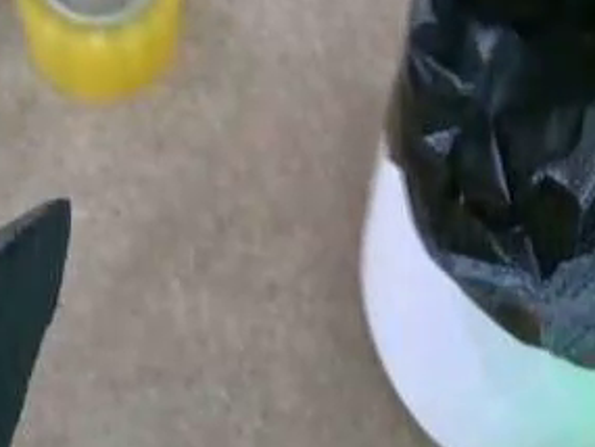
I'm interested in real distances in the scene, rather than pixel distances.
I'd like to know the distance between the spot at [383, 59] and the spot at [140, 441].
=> 287 millimetres
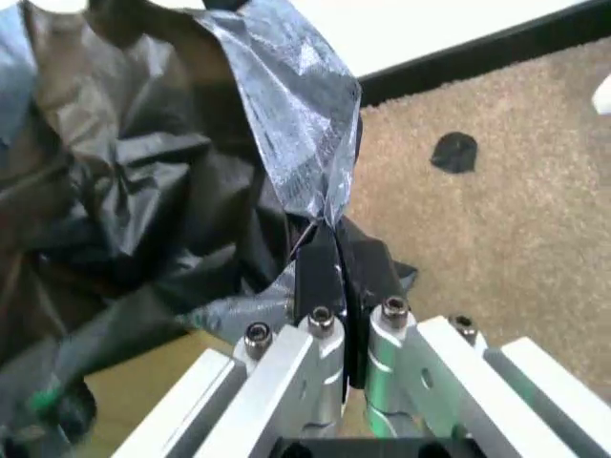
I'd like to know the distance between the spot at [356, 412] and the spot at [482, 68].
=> 438 millimetres
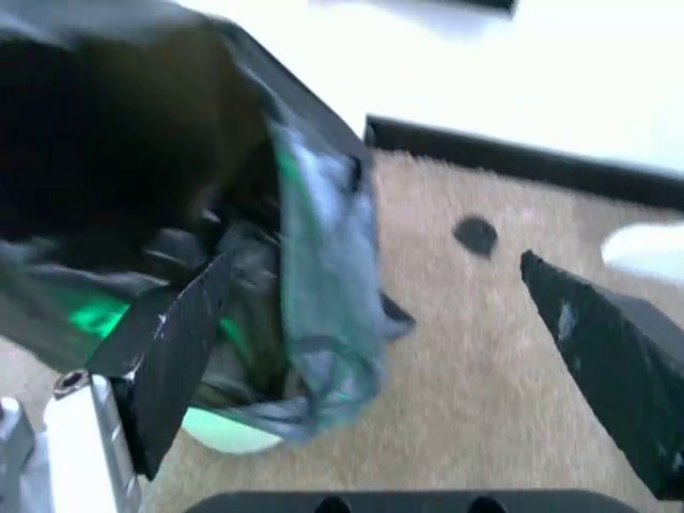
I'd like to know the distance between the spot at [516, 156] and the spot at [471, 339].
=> 242 millimetres
